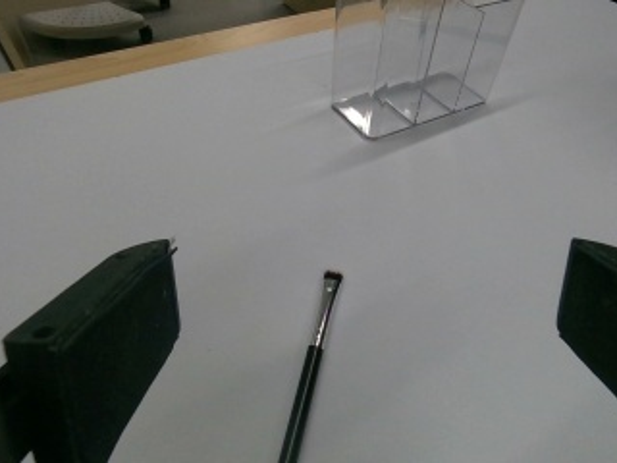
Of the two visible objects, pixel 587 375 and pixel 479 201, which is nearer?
pixel 587 375

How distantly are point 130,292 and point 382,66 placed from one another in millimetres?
238

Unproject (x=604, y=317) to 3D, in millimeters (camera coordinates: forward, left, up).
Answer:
(77, -57, -16)

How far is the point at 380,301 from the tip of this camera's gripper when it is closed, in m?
0.111

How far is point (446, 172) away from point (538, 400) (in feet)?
0.517

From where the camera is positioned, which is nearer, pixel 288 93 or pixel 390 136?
pixel 390 136

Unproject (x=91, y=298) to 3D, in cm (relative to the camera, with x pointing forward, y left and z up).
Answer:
(6.8, 3.5, -1.1)

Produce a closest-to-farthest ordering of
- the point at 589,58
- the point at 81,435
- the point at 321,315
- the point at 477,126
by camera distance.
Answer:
the point at 81,435 → the point at 321,315 → the point at 477,126 → the point at 589,58

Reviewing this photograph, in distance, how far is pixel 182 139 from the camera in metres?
0.306

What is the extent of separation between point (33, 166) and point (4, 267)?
0.086 m

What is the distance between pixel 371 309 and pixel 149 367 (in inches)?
5.79

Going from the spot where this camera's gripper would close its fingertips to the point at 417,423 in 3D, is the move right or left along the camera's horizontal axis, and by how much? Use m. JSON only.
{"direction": "right", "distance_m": 0.032}

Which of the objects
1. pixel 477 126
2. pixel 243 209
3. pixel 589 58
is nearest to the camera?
pixel 243 209

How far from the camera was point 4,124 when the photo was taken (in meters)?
0.313

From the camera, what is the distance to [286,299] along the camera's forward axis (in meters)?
0.216

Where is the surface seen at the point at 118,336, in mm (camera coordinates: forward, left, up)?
(71, 32, -18)

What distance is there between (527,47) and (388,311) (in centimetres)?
37.3

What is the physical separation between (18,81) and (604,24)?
636mm

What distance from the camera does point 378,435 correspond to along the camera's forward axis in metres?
0.172

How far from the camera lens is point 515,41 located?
43.9 centimetres

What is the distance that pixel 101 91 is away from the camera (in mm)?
348

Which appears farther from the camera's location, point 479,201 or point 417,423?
point 479,201

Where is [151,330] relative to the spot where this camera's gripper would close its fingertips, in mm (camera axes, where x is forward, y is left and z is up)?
(-31, 45, -13)

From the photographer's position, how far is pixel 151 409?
177 millimetres

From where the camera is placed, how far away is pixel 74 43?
168.5 cm

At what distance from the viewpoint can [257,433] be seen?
17.2cm

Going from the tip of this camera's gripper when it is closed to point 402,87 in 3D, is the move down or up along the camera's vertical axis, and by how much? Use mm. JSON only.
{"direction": "up", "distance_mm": 106}
